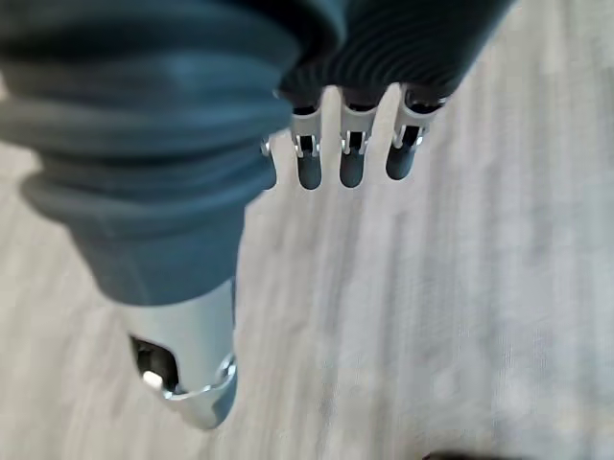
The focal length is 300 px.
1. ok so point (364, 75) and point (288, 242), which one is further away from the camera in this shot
point (288, 242)
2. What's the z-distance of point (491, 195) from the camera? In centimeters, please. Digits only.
61.3
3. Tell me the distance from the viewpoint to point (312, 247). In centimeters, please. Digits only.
69.5
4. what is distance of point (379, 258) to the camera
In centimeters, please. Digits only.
64.2
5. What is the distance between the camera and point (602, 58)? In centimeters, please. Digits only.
59.8
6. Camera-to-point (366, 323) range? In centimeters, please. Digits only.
61.6
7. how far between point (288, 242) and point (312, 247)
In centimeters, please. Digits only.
6.1
